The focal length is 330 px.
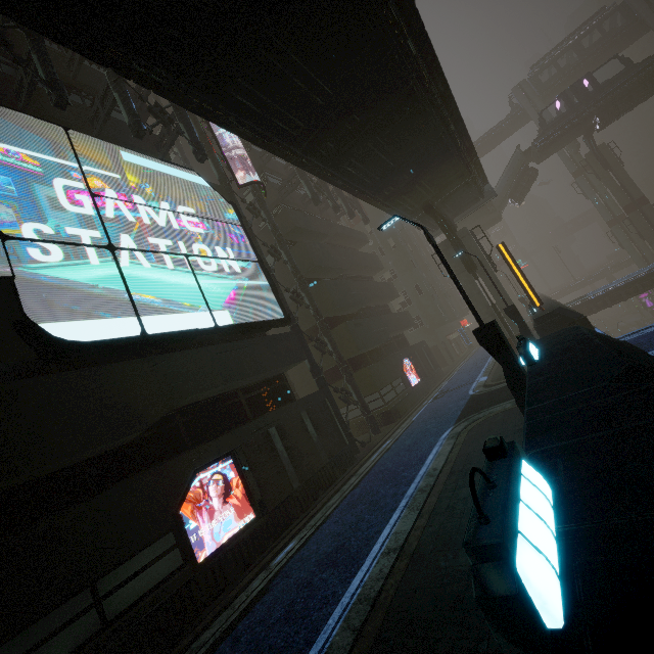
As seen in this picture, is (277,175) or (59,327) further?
(277,175)

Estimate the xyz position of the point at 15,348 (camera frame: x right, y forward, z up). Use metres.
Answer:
(-7.53, 7.91, -0.53)

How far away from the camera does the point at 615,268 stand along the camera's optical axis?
74.2 meters

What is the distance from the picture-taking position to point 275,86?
8703 millimetres

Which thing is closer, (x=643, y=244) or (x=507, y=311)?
(x=507, y=311)

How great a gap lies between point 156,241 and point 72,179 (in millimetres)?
2869

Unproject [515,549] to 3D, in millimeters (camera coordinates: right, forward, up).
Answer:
(846, 1468, -998)

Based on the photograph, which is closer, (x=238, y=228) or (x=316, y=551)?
(x=316, y=551)

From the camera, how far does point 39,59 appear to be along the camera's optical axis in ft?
33.7

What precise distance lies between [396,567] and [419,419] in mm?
11315

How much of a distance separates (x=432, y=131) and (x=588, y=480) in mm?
15254

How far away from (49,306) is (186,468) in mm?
5403

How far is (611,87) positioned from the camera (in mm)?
34656

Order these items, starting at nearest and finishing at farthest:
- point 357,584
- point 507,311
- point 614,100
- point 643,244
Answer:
point 357,584 → point 507,311 → point 614,100 → point 643,244

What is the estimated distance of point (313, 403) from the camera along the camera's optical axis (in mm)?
14102

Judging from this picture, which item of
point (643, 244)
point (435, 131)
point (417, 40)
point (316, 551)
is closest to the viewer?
point (316, 551)

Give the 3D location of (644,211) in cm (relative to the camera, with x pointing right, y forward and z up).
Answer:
(3739, 3853, 1367)

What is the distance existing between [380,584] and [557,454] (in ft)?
15.1

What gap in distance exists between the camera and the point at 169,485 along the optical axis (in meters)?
8.43

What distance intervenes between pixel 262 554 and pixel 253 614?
9.15 ft

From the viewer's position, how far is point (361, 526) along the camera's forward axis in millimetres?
8094

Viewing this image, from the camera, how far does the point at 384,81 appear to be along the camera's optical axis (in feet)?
33.6

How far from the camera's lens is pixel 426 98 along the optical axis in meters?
11.9
